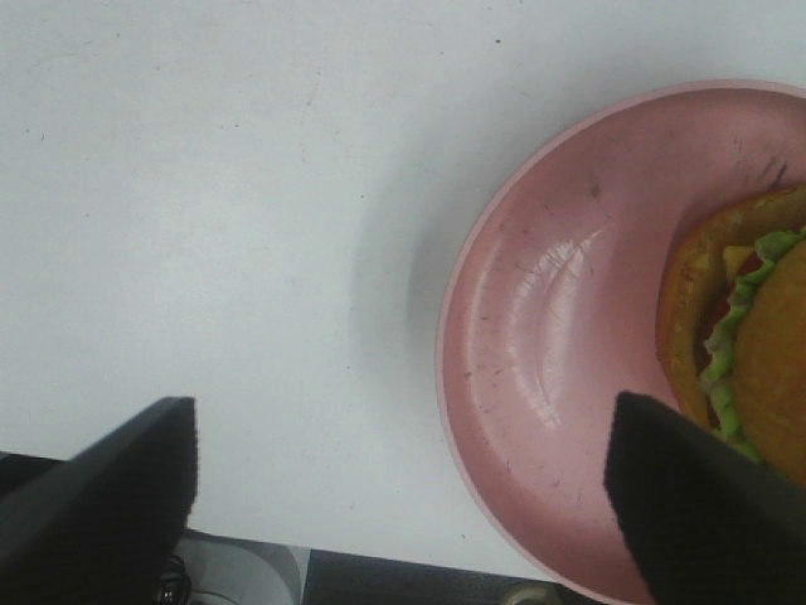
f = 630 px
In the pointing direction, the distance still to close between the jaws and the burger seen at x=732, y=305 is 8.4 cm.
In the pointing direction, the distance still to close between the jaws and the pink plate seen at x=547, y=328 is 13.9 cm.
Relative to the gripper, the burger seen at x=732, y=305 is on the right.
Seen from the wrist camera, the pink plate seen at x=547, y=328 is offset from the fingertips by 6.4 cm to the right.
